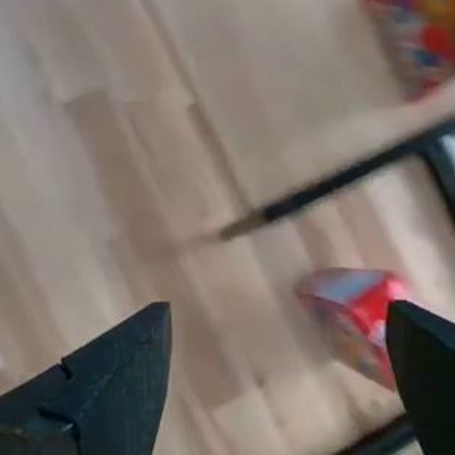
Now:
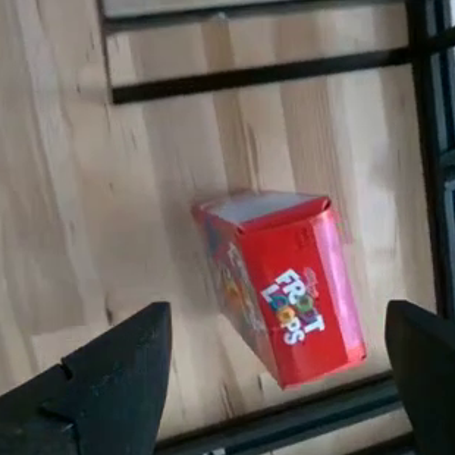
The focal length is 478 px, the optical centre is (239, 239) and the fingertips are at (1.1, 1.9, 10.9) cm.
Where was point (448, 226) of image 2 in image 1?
out of view
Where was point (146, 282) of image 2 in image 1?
[275, 352]
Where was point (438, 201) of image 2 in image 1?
out of view
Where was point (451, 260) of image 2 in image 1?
out of view
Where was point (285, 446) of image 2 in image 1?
[404, 448]
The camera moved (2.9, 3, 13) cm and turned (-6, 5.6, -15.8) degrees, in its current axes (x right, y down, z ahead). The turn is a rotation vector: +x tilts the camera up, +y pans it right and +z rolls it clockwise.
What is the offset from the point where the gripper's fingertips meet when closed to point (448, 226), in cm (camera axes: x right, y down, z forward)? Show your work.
Match in image 1: out of view, so can't triangulate
Depth: about 32.9 cm
Right of the camera = (x - centre x) * depth / focal length = (448 - 239) * 32.9 / 478 = 14.4 cm
Down from the camera = (y - centre y) * depth / focal length = (226 - 239) * 32.9 / 478 = -0.9 cm
Offset = (right, down, depth) - fingertips = (14.4, -0.9, 32.9) - (1.1, 1.9, 10.9) = (13.3, -2.8, 22.0) cm
Would closing now pinch that exact spot? no
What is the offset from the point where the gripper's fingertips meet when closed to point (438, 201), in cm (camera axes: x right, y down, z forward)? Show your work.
Match in image 1: out of view, so can't triangulate
Depth: about 33.2 cm
Right of the camera = (x - centre x) * depth / focal length = (438 - 239) * 33.2 / 478 = 13.8 cm
Down from the camera = (y - centre y) * depth / focal length = (201 - 239) * 33.2 / 478 = -2.6 cm
Offset = (right, down, depth) - fingertips = (13.8, -2.6, 33.2) - (1.1, 1.9, 10.9) = (12.7, -4.5, 22.3) cm
Would closing now pinch that exact spot? no
